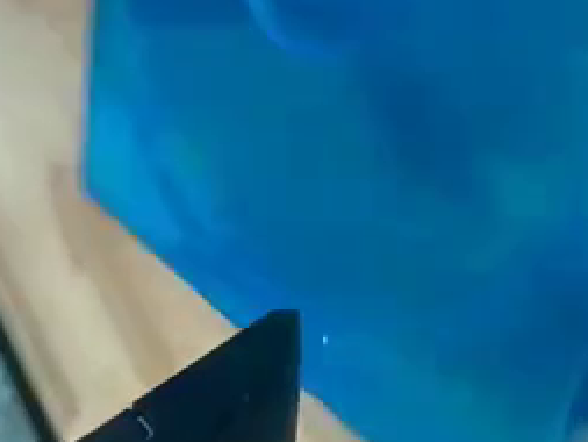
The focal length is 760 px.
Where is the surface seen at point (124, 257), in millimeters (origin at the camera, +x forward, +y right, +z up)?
(186, -39, -9)

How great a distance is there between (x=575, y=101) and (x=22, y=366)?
20.1 centimetres

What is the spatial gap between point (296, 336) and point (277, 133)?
47 mm

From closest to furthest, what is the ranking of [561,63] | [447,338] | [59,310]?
[561,63], [447,338], [59,310]

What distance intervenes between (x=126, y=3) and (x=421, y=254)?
8.8 centimetres

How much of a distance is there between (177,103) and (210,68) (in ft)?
0.044

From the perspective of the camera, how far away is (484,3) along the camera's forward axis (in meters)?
0.101

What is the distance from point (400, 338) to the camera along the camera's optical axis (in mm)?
124

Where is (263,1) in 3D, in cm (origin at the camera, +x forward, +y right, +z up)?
(13.4, -0.5, 3.8)

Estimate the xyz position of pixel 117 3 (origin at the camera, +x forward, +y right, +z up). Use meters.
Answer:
(0.168, -0.037, 0.046)

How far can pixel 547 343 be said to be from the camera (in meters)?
0.103

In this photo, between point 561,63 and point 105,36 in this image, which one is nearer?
point 561,63

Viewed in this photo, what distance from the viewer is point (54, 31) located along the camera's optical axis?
0.621 feet

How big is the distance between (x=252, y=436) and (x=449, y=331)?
0.152ft

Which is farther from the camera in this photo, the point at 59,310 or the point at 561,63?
the point at 59,310

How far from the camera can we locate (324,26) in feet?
0.407

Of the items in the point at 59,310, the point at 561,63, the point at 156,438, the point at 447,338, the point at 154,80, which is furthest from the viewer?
the point at 59,310

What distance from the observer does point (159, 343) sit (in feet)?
0.600

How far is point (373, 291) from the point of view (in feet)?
0.416

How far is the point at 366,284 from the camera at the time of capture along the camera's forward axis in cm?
12.8

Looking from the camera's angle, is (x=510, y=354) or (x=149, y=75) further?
(x=149, y=75)

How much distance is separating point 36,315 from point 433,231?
0.494 ft

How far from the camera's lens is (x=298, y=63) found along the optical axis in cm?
13.0
